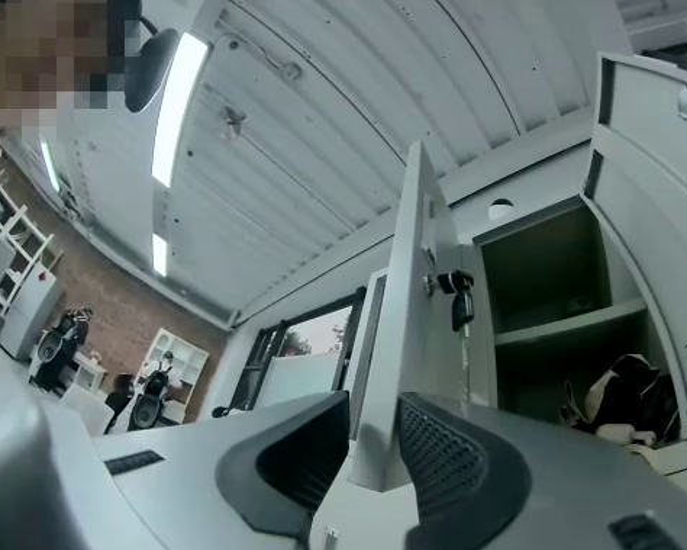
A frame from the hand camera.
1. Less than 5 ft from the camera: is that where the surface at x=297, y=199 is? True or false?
false
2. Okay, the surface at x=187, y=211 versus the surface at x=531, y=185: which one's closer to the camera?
the surface at x=531, y=185
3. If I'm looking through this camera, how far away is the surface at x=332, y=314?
8.1 ft
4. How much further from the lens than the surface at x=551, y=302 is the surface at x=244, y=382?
9.5 ft
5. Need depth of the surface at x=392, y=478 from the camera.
0.3 ft
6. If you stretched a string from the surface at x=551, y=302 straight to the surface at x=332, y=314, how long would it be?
7.1 ft
